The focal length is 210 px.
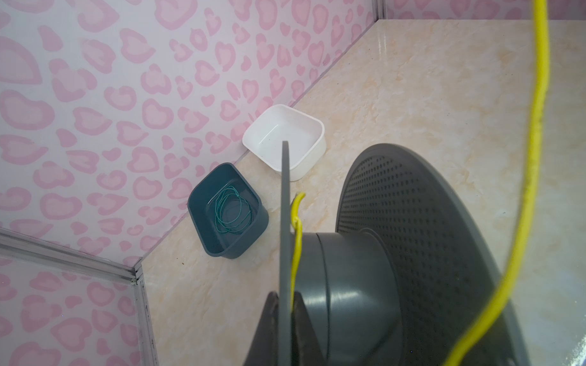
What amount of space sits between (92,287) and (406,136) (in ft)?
2.841

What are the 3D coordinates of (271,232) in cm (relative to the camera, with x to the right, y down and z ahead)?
(-5.1, 10.8, 50.2)

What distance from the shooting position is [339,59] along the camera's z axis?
30.43 inches

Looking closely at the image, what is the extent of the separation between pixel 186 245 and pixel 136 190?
19.7 cm

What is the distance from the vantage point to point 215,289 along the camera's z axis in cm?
48.3

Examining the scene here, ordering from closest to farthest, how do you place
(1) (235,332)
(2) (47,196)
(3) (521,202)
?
(3) (521,202) → (1) (235,332) → (2) (47,196)

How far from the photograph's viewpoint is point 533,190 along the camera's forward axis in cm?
34.7

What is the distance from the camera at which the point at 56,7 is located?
36.2 cm

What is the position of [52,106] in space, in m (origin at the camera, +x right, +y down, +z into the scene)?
(-0.486, -0.146, 0.408)

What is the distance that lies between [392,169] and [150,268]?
0.712m

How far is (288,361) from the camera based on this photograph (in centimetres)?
6.1

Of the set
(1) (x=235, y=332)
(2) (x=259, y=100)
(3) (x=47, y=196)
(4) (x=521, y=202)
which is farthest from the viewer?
(2) (x=259, y=100)

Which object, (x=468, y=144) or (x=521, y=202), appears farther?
(x=468, y=144)

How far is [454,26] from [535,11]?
15.1cm

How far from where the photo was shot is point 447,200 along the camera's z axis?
0.084 meters

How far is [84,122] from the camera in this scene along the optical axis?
44.8 centimetres

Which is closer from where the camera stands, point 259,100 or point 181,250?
point 181,250

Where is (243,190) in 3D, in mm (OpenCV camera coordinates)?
(-145, 21, 607)

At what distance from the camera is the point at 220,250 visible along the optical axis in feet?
1.669

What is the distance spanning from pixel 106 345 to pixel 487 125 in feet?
3.061

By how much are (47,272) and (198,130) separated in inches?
18.78

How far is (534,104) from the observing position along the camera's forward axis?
0.415 m

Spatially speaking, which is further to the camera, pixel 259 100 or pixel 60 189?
pixel 259 100
